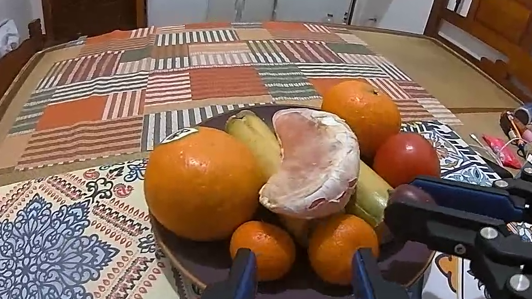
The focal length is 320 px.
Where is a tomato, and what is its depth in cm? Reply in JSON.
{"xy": [407, 160], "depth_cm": 19.4}
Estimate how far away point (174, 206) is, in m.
0.14
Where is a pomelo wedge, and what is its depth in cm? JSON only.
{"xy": [315, 170], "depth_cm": 15.3}
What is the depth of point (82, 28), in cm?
185.9
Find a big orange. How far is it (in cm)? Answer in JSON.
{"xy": [202, 183], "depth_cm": 14.6}
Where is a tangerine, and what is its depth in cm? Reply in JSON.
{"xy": [340, 247], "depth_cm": 14.8}
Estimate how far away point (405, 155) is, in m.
0.20
